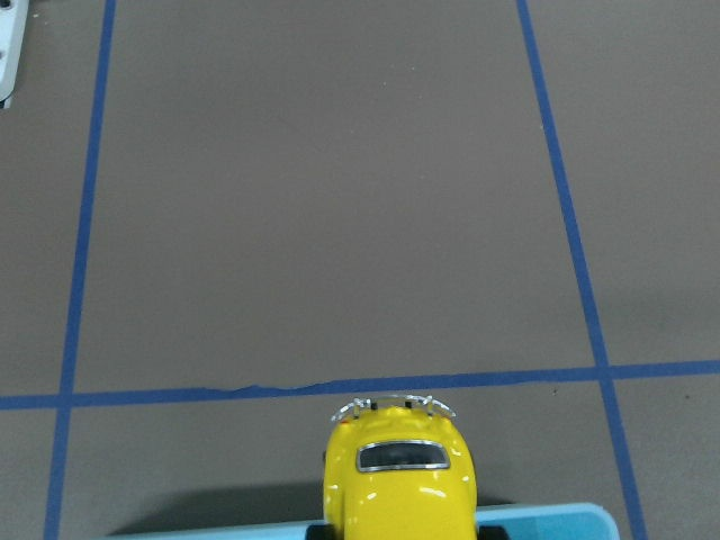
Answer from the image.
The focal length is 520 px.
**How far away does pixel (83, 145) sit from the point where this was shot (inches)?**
18 in

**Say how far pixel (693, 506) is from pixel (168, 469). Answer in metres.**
0.37 m

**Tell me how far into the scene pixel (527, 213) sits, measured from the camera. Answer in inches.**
17 in

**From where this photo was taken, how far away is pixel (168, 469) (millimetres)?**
363 mm

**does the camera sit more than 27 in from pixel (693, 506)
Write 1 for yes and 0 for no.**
0

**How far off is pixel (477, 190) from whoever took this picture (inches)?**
17 in

